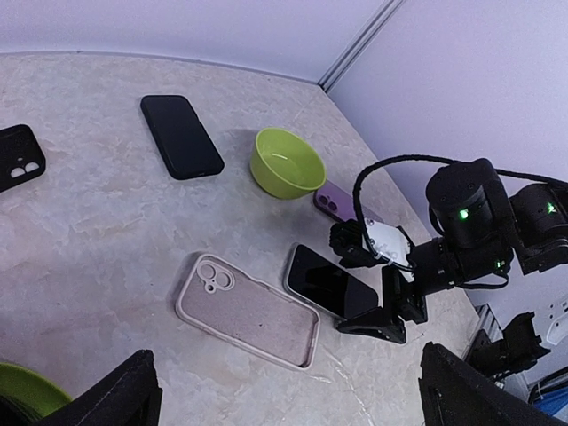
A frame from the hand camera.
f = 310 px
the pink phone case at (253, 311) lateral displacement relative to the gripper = left 3.3 cm
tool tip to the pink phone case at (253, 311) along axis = 17.3 cm
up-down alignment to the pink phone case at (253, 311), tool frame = down 14.0 cm
